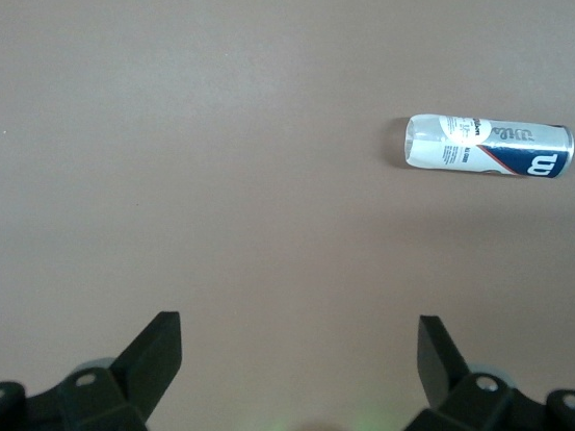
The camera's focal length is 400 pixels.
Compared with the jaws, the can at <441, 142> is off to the right.
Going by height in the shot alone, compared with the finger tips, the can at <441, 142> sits higher.
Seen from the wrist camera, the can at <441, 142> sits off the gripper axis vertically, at 3.4 in up.
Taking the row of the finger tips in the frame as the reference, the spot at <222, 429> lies below it.
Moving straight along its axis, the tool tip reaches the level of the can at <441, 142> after 14.9 in.
